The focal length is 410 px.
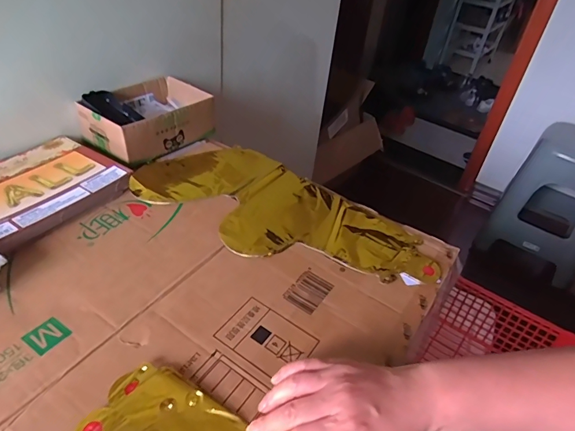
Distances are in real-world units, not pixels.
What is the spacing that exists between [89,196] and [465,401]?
0.49m

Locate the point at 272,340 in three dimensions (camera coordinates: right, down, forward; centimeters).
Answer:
(-1.6, 12.9, 42.7)

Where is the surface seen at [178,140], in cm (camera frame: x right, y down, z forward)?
(-18.4, -12.7, 69.4)

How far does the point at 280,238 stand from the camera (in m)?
0.54

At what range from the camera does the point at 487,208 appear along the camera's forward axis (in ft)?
7.53

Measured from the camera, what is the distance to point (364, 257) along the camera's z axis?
535 mm

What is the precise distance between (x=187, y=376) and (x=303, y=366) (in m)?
0.11

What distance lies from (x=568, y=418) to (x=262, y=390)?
251 millimetres

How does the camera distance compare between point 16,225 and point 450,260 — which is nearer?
point 16,225

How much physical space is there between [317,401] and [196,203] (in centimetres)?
34.9

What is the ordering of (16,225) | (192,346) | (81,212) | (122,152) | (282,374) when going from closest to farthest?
(282,374) < (192,346) < (16,225) < (81,212) < (122,152)

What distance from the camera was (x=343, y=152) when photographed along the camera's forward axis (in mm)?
2040

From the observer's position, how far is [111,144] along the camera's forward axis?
2.096ft

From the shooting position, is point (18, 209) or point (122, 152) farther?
point (122, 152)

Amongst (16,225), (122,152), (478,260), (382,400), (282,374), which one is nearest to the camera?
(382,400)

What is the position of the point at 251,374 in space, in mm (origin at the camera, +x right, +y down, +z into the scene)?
(-34, 153, 396)

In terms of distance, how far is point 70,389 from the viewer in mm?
364

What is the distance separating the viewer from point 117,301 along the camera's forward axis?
1.449 ft

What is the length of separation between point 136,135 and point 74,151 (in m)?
0.10

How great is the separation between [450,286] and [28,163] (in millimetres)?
856

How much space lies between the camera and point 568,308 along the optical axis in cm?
185.4

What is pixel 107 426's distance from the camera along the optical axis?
0.34 m

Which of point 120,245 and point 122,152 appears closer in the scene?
point 120,245
